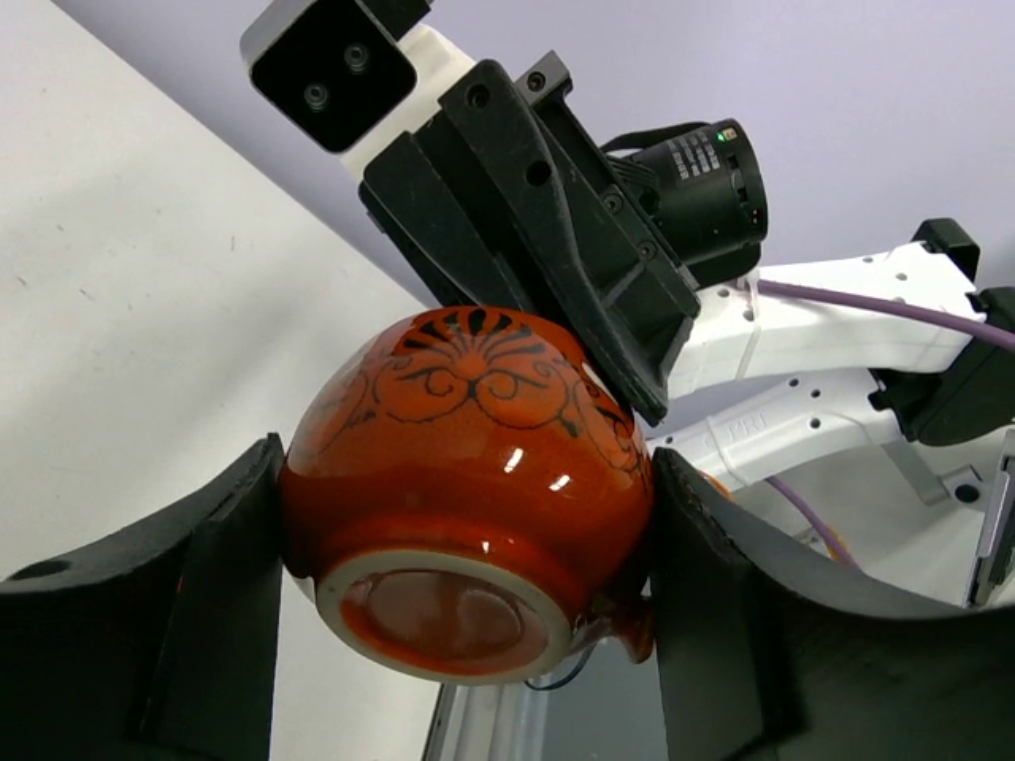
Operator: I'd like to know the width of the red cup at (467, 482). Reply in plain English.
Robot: From the image, the width of the red cup at (467, 482) is estimated at 70mm.
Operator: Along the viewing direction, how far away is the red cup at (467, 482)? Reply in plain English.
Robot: From where the picture was taken, the red cup at (467, 482) is about 102mm away.
